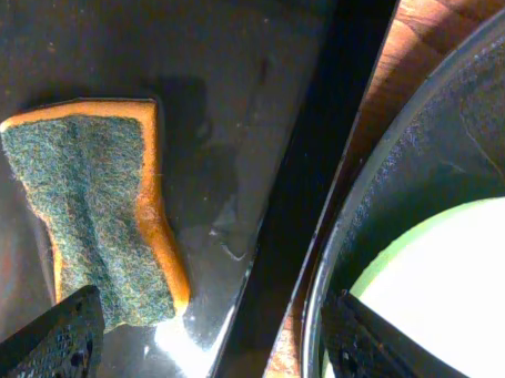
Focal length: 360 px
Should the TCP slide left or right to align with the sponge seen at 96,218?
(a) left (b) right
a
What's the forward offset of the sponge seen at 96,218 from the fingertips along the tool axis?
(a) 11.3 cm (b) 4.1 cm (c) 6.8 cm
b
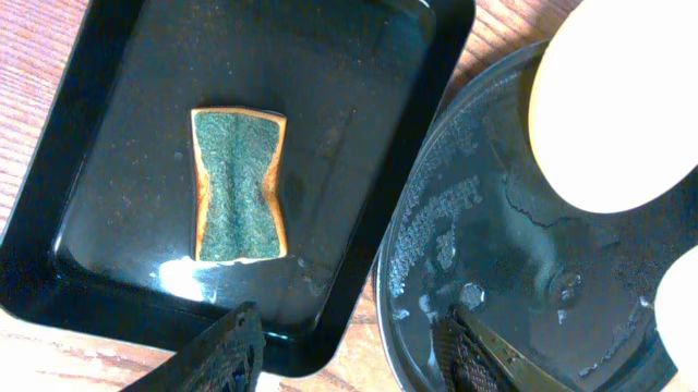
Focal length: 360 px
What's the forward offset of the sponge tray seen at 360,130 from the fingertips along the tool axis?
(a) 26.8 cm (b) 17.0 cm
b
